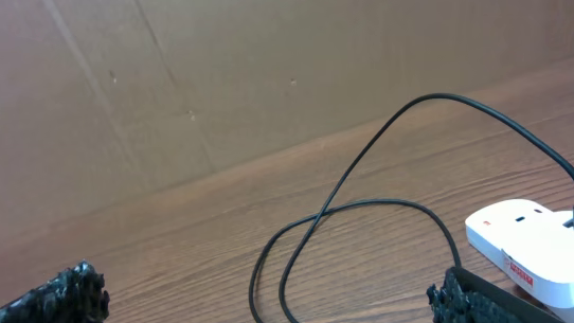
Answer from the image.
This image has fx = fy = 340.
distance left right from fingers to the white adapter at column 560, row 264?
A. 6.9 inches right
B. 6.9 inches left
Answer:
A.
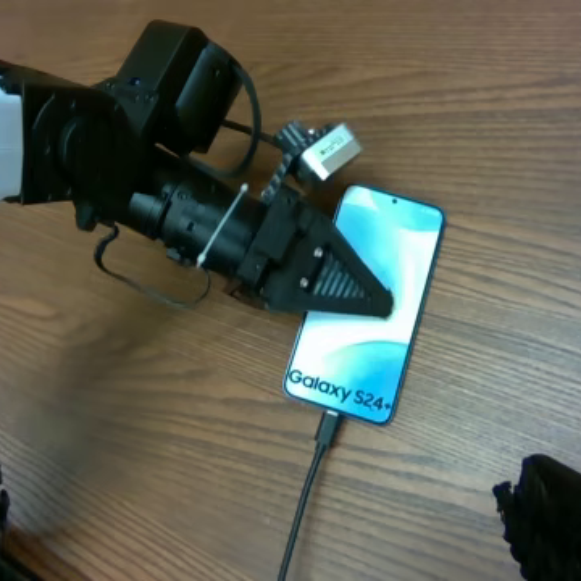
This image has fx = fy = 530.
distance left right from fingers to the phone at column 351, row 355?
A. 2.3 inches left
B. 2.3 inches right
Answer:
B.
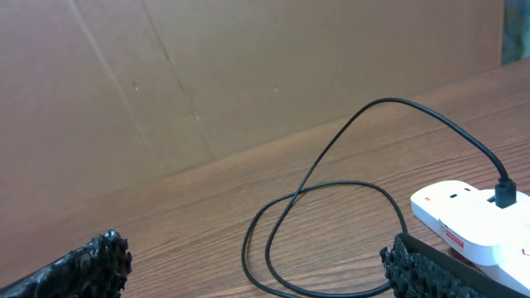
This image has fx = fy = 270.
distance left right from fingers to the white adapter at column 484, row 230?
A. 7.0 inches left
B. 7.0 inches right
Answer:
B.
